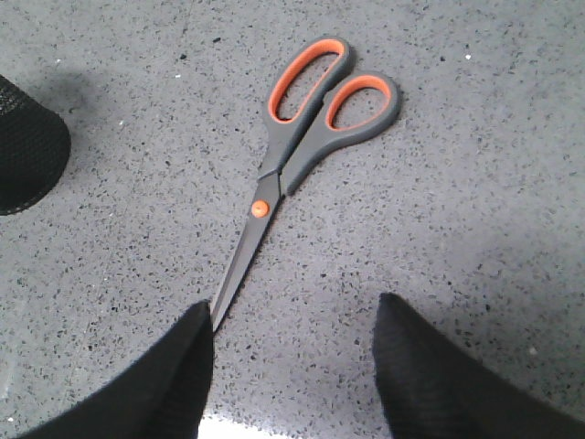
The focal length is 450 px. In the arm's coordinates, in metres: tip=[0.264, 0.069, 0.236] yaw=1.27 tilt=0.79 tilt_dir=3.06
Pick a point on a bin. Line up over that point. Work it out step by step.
Bin: at (27, 147)
Spot straight below the gripper: (350, 364)
Error right in the picture ≈ -0.195 m
Error up in the picture ≈ 0.139 m
Picture right, in the arm's axes = (cos(yaw), sin(yaw)) = (cos(1.27), sin(1.27)) = (0.296, 0.955)
Picture up, in the arm's axes = (-sin(yaw), cos(yaw)) = (-0.955, 0.296)
Move = error right * picture right + error up * picture up = -0.195 * (0.296, 0.955) + 0.139 * (-0.955, 0.296) = (-0.190, -0.145) m
Target = tip + move = (0.264, 0.069) + (-0.190, -0.145) = (0.074, -0.076) m
Length of the move = sqrt((-0.190)^2 + (-0.145)^2) = 0.239 m
Already lined up (within 0.02 m)? 0.239 >= 0.02, so no
